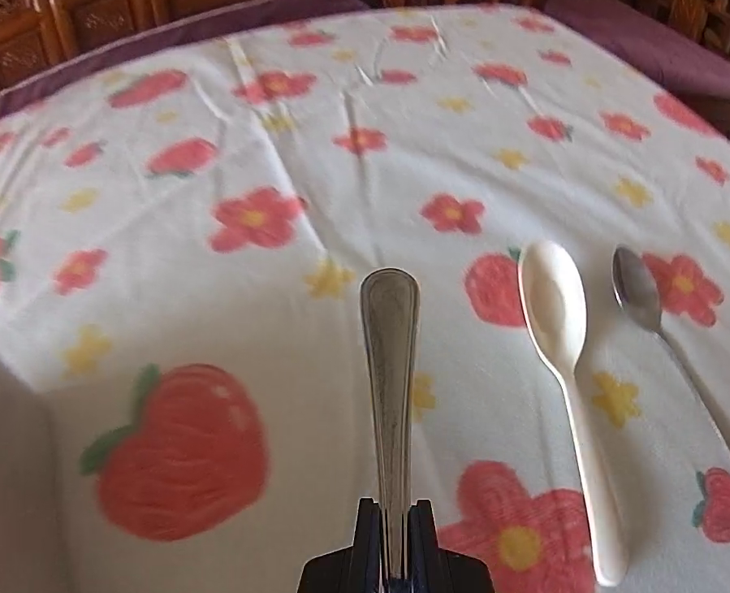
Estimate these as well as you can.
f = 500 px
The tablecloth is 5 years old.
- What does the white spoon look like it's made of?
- It looks like it's made of plastic.
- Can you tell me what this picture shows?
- A gripper holds a shiny metal utensil with its handle end showing, above a table covered in a white cloth with red and yellow printed shapes, with a white spoon and a metal spoon lying to the right.
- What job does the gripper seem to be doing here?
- It seems to be picking up or placing a metal utensil at the table.
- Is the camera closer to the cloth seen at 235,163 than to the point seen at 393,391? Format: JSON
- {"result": false}
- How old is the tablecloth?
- The tablecloth is 5 years old.
